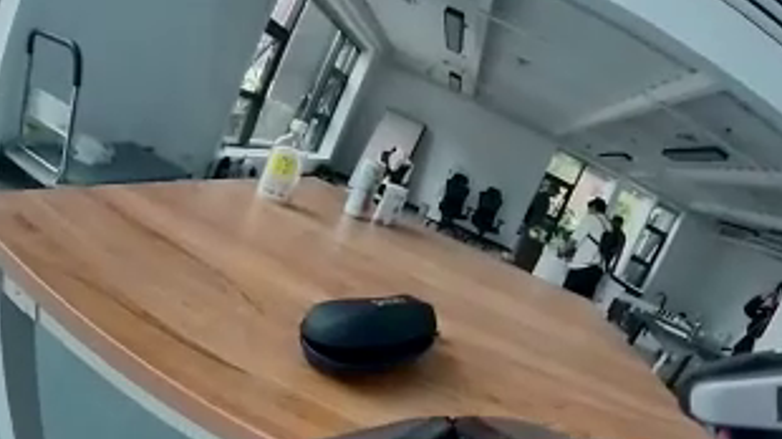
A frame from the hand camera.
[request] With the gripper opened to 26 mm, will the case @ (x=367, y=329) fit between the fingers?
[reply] No
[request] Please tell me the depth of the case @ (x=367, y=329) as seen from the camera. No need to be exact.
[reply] 0.32 m
